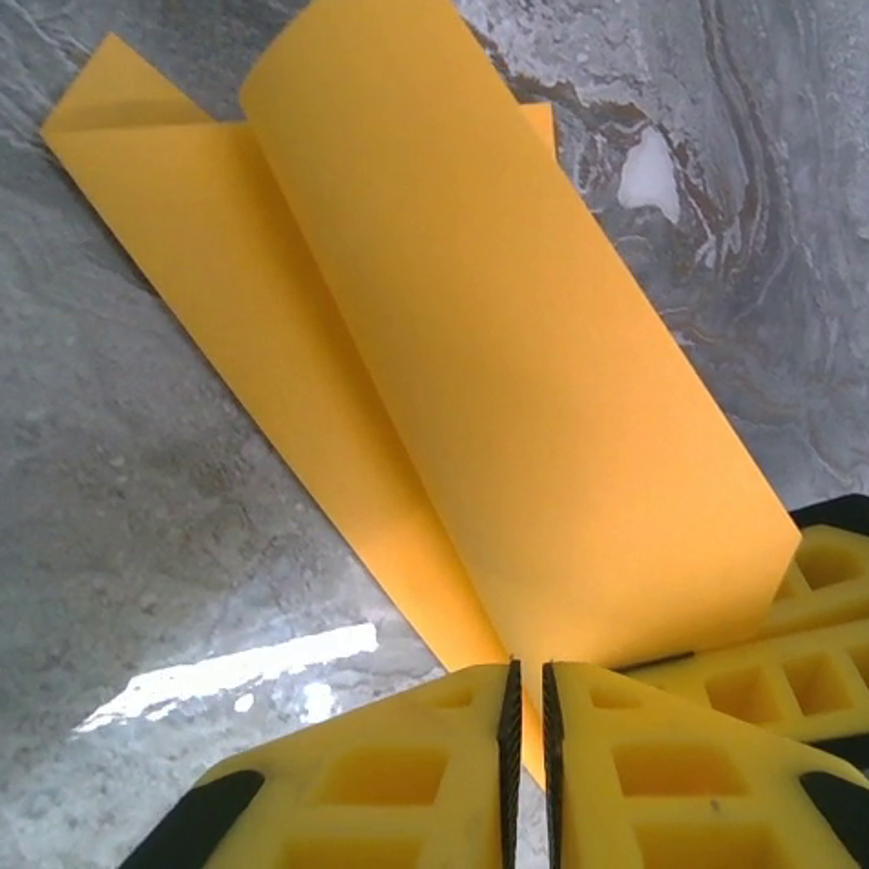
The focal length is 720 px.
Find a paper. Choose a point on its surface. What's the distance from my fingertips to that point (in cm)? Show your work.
Where the fingertips would meet: at (532, 701), depth ~ 9.3 cm
Paper: at (376, 256), depth ~ 8.3 cm
Forward = object depth - fingertip depth = 8.3 - 9.3 = -1.0 cm
Right of the fingertips ~ -1.8 cm
Down from the fingertips ~ -5.5 cm
Total distance = sqrt(forward**2 + right**2 + down**2) = sqrt((-1.0)**2 + (-1.8)**2 + (-5.5)**2) = 5.9 cm
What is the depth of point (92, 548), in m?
0.09
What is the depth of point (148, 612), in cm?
9.6
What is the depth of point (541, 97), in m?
0.13
